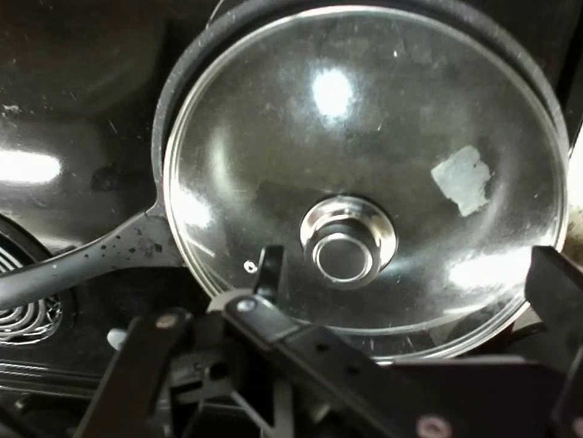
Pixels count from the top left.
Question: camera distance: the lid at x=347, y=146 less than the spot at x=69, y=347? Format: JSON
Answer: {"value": true}

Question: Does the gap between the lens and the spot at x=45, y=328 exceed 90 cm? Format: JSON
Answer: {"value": false}

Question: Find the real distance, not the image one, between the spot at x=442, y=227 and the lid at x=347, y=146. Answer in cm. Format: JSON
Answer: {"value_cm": 8.0}

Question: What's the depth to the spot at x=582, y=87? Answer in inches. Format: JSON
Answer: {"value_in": 11.3}

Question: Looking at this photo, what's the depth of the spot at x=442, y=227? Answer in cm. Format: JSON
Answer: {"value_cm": 27.6}

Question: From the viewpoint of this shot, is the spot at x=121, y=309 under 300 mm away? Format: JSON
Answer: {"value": false}

